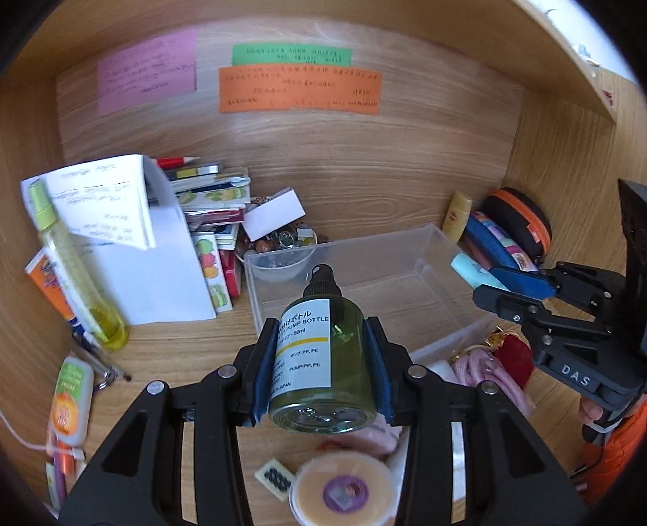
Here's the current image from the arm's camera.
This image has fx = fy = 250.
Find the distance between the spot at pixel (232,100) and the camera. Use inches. 9.4 in.
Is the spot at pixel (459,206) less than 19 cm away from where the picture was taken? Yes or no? No.
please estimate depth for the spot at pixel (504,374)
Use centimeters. 19.9 cm.
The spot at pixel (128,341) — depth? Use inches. 8.9 in.
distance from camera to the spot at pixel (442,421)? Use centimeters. 5.1 cm.
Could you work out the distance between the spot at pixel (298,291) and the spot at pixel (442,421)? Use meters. 0.268 m.
